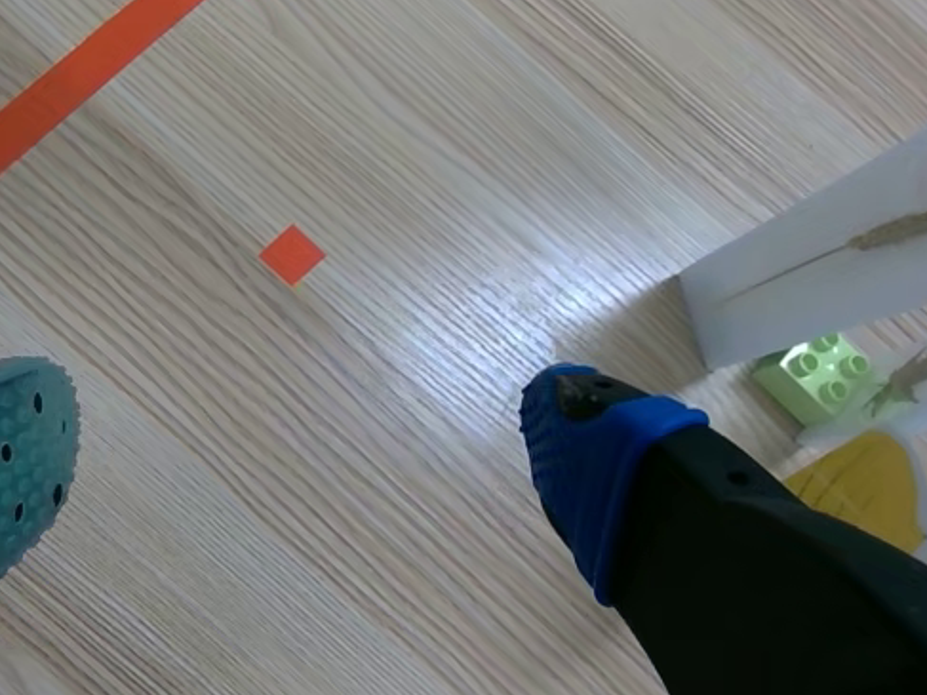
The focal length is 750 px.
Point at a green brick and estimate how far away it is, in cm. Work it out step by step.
Position in the image: (811, 379)
Endpoints: (782, 405), (844, 338)
Apparent size = sqrt((844 - 782)**2 + (405 - 338)**2) = 91 px
True size ~ 3.7 cm
Distance from the camera = focal length * true size / apparent size = 750 * 3.7 / 91 = 30.5 cm
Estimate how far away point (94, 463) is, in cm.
28.1
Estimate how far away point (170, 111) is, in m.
0.313
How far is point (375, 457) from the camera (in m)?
0.300
